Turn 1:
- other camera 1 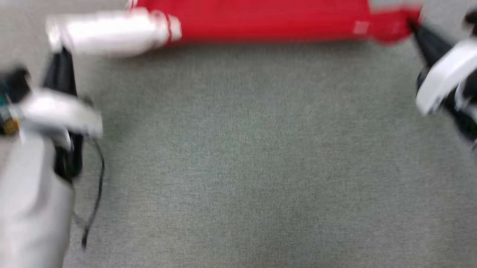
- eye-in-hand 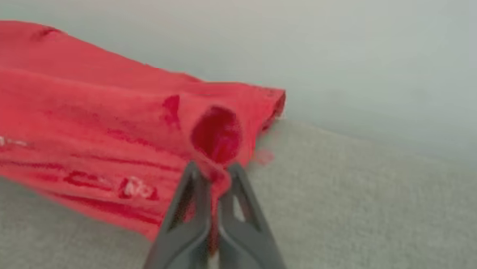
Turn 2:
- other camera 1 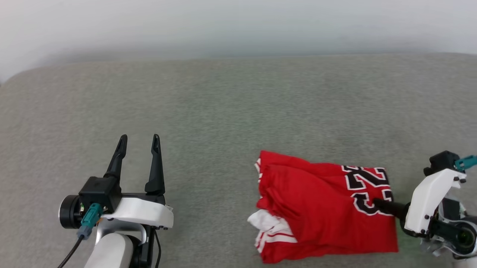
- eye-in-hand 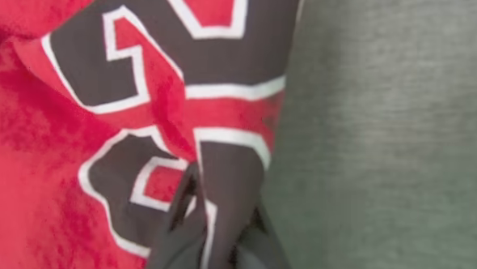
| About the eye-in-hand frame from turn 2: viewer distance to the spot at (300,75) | 11 centimetres |
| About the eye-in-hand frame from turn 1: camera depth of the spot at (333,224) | 23 centimetres |
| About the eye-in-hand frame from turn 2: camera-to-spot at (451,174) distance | 10 centimetres |
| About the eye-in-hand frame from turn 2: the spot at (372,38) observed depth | 11 centimetres |
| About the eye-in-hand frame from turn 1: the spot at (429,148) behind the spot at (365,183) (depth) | 17 centimetres |
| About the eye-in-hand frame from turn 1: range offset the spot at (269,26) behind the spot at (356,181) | 11 centimetres |
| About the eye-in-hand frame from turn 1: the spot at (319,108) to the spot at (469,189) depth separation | 15 centimetres |
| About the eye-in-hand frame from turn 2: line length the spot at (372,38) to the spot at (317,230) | 5 centimetres |
